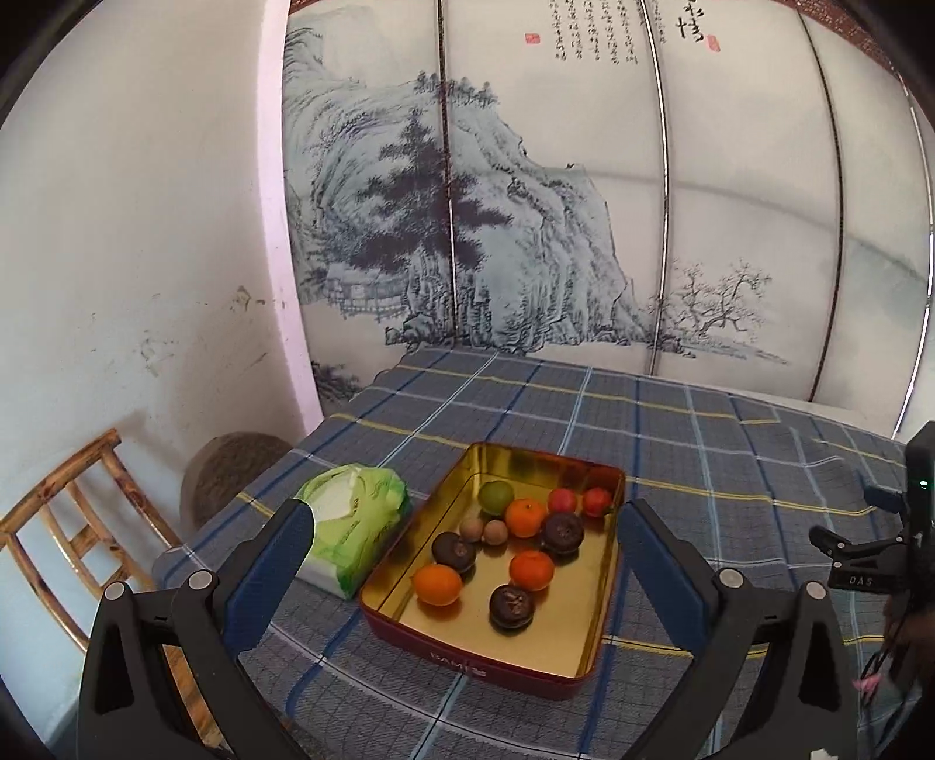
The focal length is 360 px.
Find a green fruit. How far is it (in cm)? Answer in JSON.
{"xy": [496, 496], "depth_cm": 35.5}
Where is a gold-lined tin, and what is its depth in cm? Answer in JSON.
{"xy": [576, 641], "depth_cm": 23.0}
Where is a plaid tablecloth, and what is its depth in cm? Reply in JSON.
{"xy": [672, 421], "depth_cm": 51.4}
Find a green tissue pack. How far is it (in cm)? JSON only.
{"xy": [351, 527], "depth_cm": 28.0}
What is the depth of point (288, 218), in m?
0.845
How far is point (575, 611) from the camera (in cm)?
25.6
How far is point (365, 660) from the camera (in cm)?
21.9
